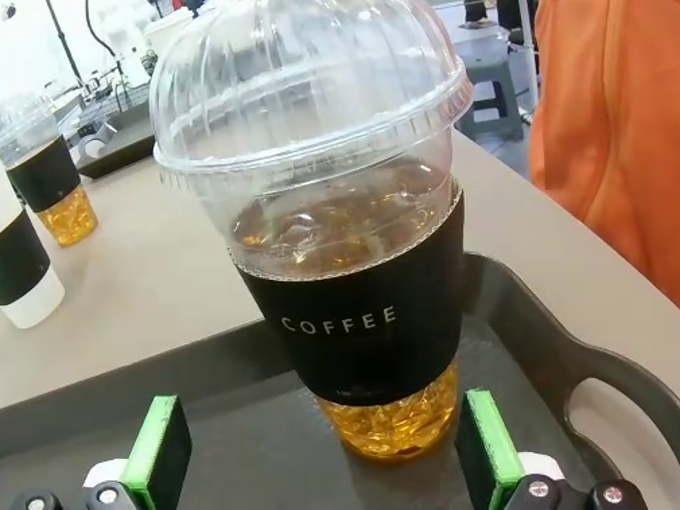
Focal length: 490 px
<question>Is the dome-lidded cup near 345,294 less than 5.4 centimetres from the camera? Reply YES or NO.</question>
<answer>NO</answer>
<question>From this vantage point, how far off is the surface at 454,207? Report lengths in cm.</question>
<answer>The estimated depth of the surface at 454,207 from the camera is 13.8 centimetres.</answer>
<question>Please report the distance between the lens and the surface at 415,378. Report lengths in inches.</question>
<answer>Looking through the camera, the surface at 415,378 is about 6.2 inches away.</answer>
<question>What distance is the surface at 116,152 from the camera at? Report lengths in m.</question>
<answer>From the viewpoint of this photo, the surface at 116,152 is 0.634 metres away.</answer>
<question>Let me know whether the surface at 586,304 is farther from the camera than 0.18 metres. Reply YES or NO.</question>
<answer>YES</answer>
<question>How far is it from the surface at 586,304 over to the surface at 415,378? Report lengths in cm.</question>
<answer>The distance separating the surface at 586,304 and the surface at 415,378 is roughly 13.5 centimetres.</answer>
